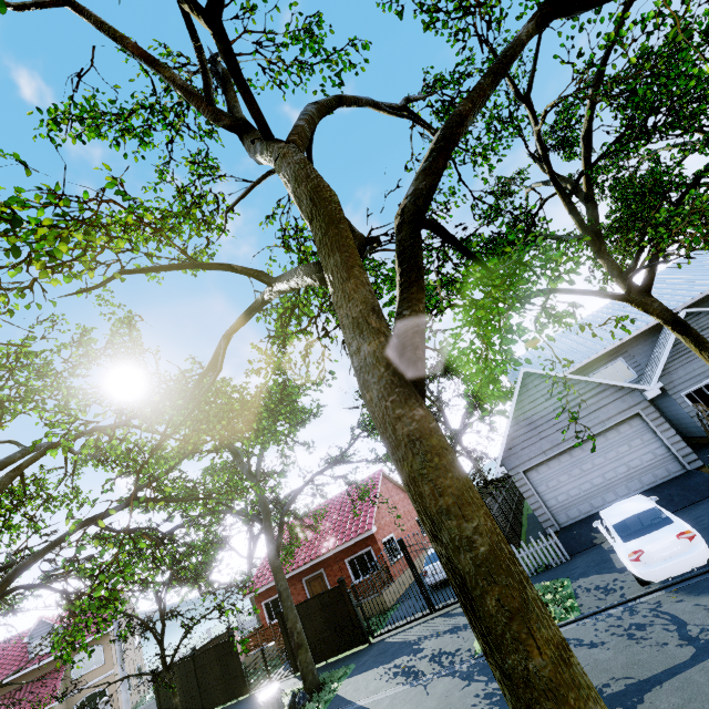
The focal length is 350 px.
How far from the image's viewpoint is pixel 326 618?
15.7 metres

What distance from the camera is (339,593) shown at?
15680mm

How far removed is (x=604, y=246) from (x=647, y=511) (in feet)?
26.0

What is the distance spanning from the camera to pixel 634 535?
29.1ft

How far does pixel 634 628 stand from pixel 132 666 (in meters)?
43.5

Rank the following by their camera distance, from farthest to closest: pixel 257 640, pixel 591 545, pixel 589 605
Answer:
pixel 257 640, pixel 591 545, pixel 589 605

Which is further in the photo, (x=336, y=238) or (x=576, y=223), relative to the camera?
(x=576, y=223)

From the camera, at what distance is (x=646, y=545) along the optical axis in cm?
818

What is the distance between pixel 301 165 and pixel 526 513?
26992 millimetres

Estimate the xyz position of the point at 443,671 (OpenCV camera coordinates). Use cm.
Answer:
(245, 872, 974)

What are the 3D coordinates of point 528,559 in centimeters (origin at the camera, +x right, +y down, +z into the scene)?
(701, 826, 1425)

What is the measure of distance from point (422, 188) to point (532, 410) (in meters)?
14.7

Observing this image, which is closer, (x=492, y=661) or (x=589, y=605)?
(x=492, y=661)

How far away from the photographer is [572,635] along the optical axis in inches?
326

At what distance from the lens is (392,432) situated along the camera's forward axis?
259 centimetres

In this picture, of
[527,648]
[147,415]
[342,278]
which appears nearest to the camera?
[527,648]

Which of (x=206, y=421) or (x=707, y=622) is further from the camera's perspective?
(x=206, y=421)

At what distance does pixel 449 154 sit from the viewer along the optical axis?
3.44 metres

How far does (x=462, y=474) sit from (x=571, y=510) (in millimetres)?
15262

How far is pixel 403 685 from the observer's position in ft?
33.4

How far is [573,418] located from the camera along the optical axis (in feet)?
22.9

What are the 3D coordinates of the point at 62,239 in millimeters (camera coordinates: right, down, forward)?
(-3506, -1377, 4258)

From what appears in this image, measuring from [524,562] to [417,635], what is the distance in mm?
5083
